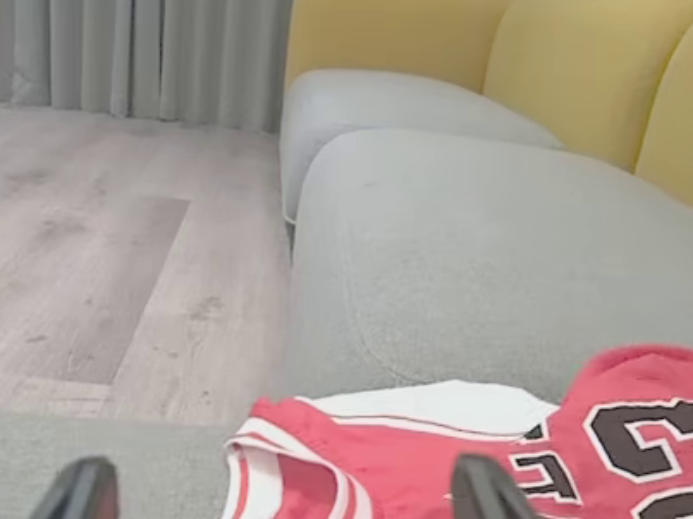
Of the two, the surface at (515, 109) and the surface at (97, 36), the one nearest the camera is the surface at (515, 109).
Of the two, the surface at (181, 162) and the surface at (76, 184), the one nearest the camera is the surface at (76, 184).
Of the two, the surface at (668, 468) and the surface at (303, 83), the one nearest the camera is the surface at (668, 468).
